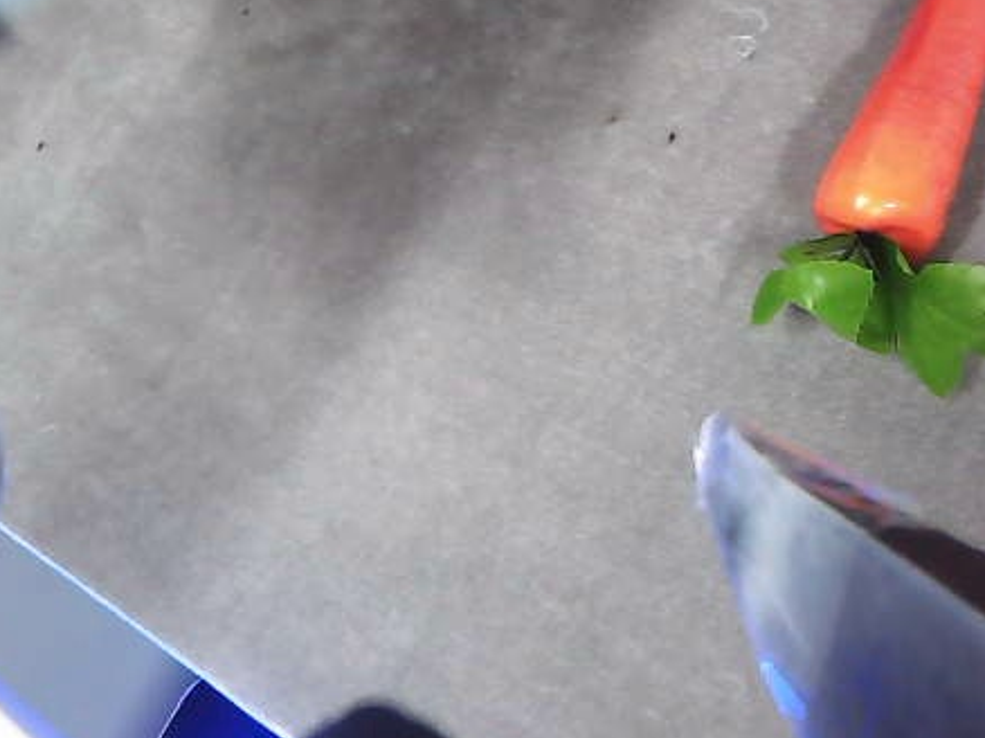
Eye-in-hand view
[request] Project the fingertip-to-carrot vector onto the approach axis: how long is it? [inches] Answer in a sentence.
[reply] The carrot is 7.9 inches ahead.
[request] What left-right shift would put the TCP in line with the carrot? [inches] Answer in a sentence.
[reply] I'd say 7.1 inches right.
